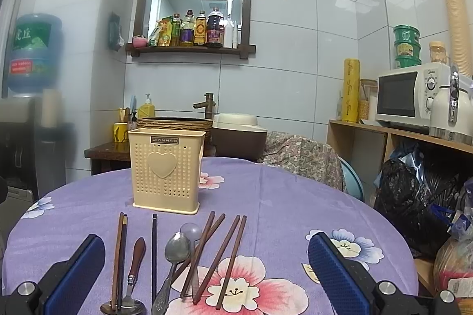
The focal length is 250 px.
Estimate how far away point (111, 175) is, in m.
0.68
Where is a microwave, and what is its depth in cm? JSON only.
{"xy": [409, 90], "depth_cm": 72.5}
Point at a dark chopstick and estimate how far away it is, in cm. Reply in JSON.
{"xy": [243, 222], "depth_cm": 44.3}
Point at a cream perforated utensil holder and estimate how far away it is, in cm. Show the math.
Pixel: (166, 158)
Endpoints: (131, 168), (200, 173)
Size in the image = √((200 − 131)² + (173 − 168)²) = 69 px
Real size ≈ 13.3 cm
Distance from the camera = focal length × real size / size in the image = 250 × 13.3 / 69 = 48.2 cm
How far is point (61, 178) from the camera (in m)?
1.14
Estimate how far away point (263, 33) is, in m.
1.33
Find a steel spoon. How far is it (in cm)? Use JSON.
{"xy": [177, 248], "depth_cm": 33.0}
